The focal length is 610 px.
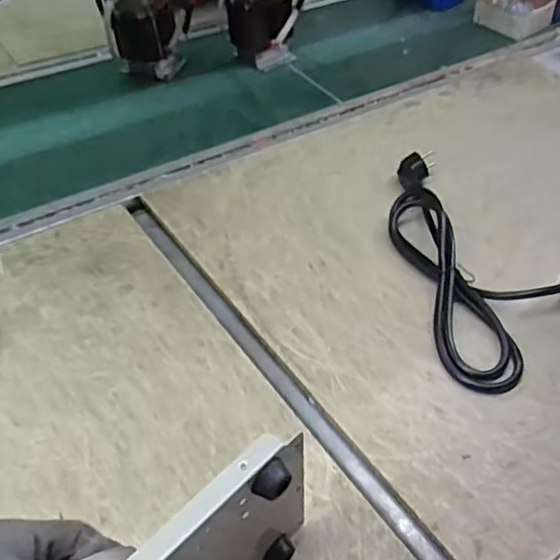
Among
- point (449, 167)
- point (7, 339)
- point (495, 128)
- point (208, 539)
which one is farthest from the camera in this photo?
point (495, 128)

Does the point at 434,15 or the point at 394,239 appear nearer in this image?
the point at 394,239

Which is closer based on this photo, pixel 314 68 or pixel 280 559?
pixel 280 559

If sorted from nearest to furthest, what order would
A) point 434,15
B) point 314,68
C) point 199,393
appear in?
point 199,393 → point 314,68 → point 434,15

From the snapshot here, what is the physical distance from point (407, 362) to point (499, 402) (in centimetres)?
9.5

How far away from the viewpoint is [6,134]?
886 millimetres

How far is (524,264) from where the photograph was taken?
0.685 m

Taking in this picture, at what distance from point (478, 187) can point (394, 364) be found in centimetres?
31.2

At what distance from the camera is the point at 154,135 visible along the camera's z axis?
874mm

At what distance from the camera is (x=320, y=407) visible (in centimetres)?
55.2

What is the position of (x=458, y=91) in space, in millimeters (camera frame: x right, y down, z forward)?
(285, -294, 965)

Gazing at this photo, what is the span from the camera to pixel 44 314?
0.648 meters

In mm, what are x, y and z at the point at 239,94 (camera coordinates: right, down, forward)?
(-53, -268, 951)

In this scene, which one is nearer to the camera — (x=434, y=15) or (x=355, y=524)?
(x=355, y=524)

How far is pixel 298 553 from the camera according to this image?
0.450m

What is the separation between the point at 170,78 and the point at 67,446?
2.142 feet

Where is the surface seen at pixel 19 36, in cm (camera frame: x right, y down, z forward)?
(-41.4, -38.8, 111.6)

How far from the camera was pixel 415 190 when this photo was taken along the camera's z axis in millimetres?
755

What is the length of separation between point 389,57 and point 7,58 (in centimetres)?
59.9

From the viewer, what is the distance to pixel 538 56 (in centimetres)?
106.7

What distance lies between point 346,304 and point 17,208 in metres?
0.400

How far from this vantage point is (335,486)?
1.604 ft

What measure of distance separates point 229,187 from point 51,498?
424mm
